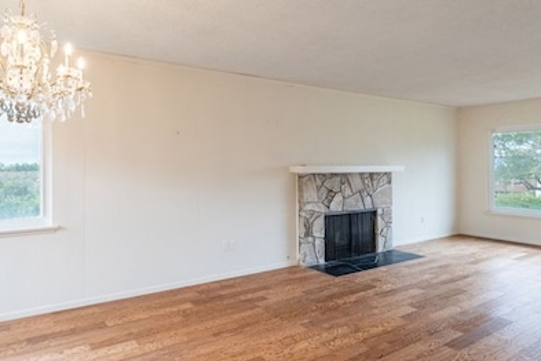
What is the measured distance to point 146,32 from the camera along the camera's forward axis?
3.10 metres

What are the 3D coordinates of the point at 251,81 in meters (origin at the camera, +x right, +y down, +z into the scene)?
(-0.28, -1.31, 4.83)

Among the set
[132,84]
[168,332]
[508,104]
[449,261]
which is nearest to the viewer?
[168,332]

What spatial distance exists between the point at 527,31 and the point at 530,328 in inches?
102

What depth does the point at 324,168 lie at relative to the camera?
5314 millimetres

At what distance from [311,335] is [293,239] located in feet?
7.12

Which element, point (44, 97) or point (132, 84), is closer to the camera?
point (44, 97)

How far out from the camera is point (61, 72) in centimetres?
207

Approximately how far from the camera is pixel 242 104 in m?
4.77

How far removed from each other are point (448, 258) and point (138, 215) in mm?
4541

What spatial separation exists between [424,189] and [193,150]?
478 centimetres

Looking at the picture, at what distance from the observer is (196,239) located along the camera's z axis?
443 centimetres

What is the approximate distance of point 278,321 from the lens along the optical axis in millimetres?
3485

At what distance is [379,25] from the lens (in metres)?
3.11

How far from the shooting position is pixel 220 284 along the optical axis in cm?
446

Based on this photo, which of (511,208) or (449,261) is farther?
(511,208)

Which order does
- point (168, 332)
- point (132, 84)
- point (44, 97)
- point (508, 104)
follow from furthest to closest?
point (508, 104) → point (132, 84) → point (168, 332) → point (44, 97)

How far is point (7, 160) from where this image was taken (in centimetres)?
333

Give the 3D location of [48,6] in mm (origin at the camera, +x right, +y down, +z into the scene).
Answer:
(-1630, -1277, 2521)

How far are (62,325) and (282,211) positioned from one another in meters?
2.95

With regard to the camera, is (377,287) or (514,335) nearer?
(514,335)

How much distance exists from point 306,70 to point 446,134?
4311mm

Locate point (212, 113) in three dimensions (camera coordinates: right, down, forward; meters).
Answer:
(-0.73, -0.84, 4.50)
